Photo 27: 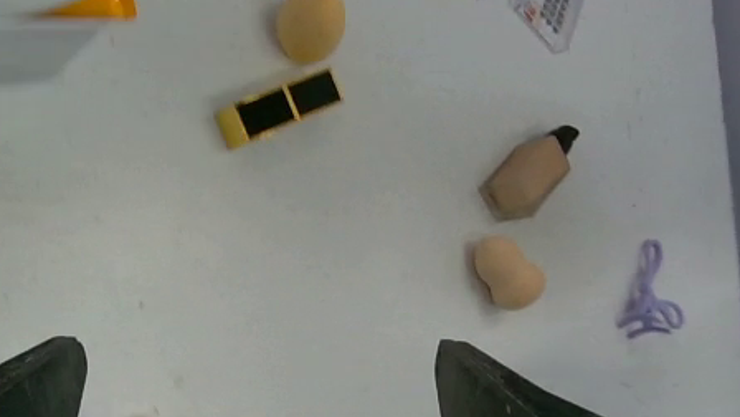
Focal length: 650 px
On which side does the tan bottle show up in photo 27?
Right
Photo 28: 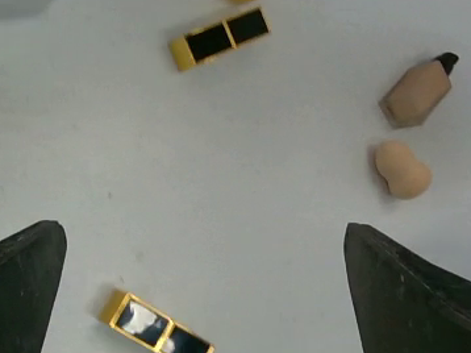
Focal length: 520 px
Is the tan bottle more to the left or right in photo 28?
Right
